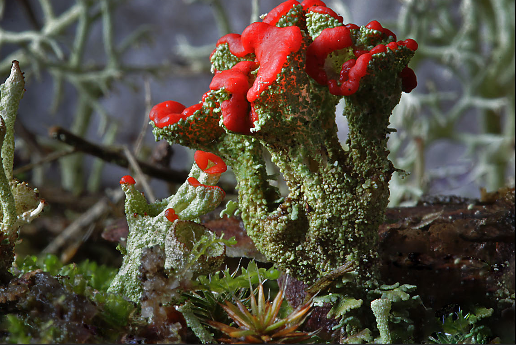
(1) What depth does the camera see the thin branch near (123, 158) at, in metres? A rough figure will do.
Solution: 0.07 metres.
